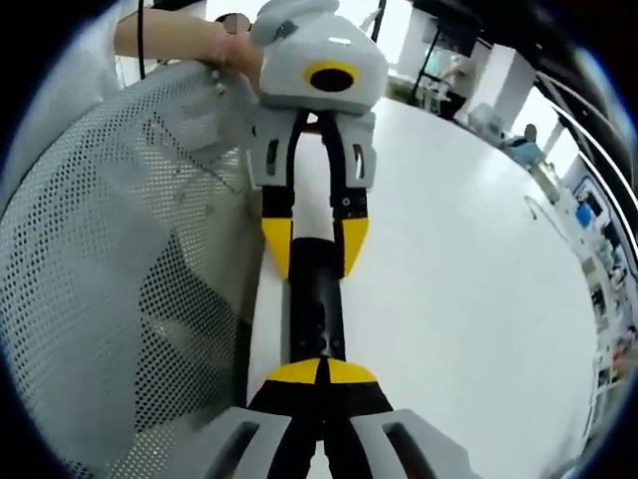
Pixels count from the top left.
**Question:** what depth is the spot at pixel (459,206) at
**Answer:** 259 millimeters

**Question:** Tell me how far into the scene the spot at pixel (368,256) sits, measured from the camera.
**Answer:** 187 millimeters

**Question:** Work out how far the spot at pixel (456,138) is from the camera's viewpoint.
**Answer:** 455 millimeters

